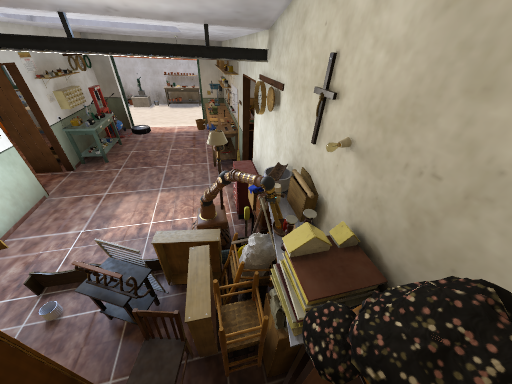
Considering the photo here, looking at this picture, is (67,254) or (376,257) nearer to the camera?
(376,257)

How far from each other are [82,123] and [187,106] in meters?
5.939

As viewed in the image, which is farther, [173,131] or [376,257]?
[173,131]

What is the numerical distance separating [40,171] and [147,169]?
214.4 cm

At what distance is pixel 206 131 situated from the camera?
6.952 m

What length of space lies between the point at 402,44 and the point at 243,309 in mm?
1874

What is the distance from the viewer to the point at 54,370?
0.999 metres

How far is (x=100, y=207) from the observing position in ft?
11.480

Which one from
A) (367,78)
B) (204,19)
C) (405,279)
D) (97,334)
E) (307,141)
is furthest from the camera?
(97,334)

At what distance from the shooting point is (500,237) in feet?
1.785

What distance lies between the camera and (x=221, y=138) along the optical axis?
1950 mm

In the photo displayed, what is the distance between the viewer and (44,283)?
7.517 feet

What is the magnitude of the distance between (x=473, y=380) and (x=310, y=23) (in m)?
1.776

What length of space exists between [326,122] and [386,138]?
18.73 inches

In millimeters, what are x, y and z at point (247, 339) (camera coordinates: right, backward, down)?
(-58, -1344, 1007)

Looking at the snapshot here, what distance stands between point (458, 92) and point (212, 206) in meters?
2.147

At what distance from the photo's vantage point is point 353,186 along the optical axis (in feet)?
3.560

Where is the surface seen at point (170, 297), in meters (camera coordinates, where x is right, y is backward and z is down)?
(-0.999, -2.301, 1.233)

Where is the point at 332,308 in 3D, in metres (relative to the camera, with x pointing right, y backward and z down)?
(0.243, -0.626, 0.371)

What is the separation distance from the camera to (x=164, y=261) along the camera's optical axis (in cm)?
224.1

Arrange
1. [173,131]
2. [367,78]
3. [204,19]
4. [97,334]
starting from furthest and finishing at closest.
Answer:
[173,131], [97,334], [204,19], [367,78]

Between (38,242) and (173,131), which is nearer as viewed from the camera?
(38,242)

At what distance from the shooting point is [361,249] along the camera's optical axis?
1.043 metres
